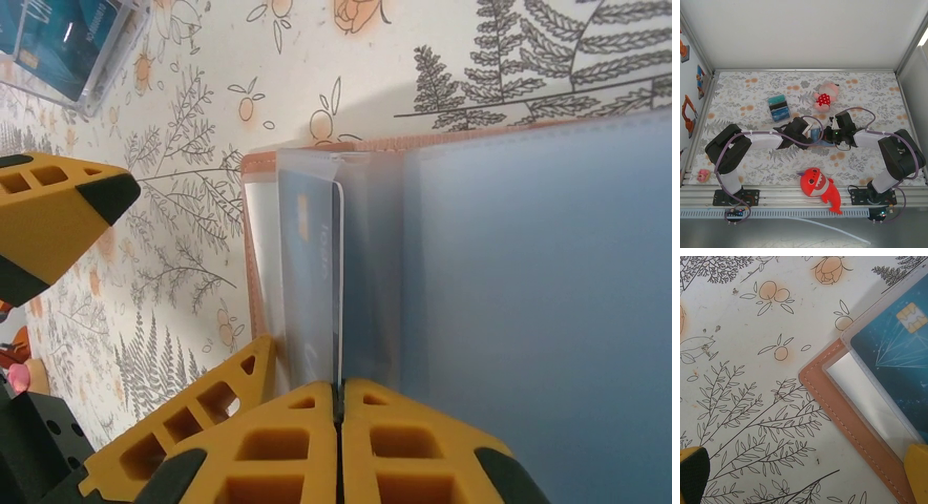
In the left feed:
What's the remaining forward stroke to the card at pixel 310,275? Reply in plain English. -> Projected onto the approach axis, the distance from the fingertips to the card at pixel 310,275 comes to 1.8 centimeters.
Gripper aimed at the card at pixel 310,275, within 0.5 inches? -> no
